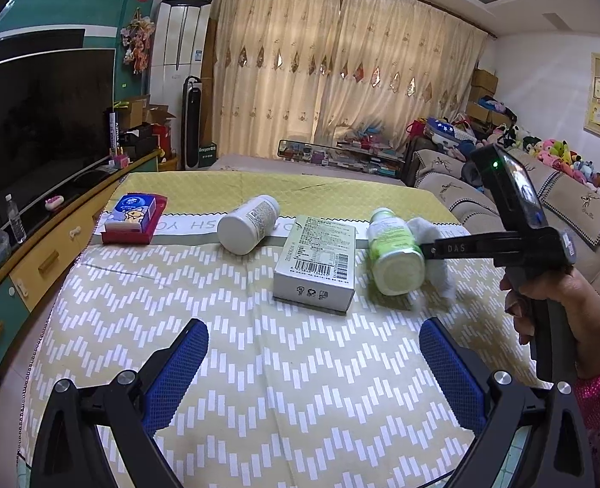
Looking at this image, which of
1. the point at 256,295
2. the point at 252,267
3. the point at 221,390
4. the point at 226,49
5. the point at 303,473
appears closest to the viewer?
the point at 303,473

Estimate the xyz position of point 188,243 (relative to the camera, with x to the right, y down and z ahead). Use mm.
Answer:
(-133, -1, 289)

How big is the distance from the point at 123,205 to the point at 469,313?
17.80 inches

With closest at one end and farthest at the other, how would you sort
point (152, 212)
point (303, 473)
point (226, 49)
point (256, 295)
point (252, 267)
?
point (303, 473), point (256, 295), point (252, 267), point (152, 212), point (226, 49)

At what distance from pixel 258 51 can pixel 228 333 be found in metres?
2.914

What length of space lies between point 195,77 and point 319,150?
1.458m

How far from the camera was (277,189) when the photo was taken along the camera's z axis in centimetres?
41.6

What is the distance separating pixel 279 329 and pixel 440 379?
152 mm

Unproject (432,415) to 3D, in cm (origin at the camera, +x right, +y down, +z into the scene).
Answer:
(10.2, 13.4, 15.1)

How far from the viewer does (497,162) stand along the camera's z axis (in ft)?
0.556

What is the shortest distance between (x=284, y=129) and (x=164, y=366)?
115.32 inches

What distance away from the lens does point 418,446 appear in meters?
0.130

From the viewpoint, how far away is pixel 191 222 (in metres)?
0.326

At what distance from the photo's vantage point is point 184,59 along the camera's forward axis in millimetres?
1821

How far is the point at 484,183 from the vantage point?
0.604 ft

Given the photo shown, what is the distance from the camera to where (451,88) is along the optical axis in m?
2.195

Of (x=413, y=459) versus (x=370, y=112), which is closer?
(x=413, y=459)

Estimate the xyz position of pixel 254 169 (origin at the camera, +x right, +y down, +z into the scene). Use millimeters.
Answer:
(-398, -651, 2206)

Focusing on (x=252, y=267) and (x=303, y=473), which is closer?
(x=303, y=473)

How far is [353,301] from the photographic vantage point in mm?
251

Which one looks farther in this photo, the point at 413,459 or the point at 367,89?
the point at 367,89

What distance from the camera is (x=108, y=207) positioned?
0.310 meters

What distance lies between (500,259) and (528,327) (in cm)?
7.6
